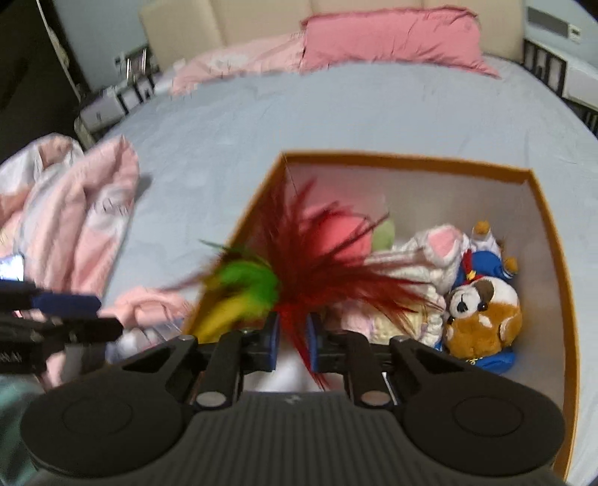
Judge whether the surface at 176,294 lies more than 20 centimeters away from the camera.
yes
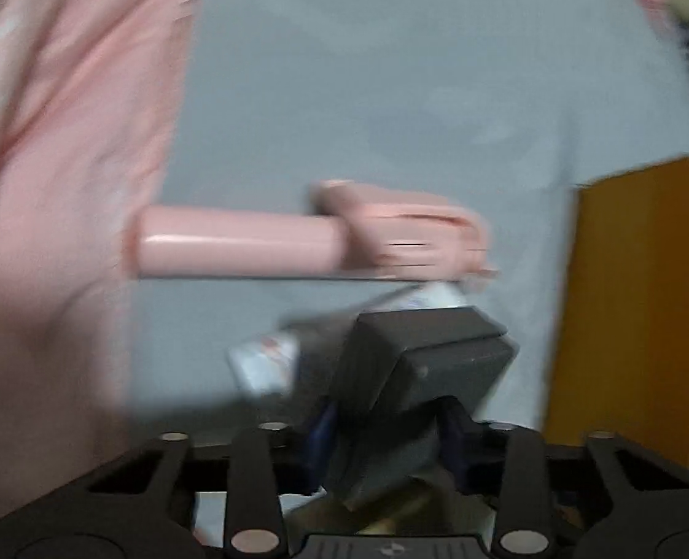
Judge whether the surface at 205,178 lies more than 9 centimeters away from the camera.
yes
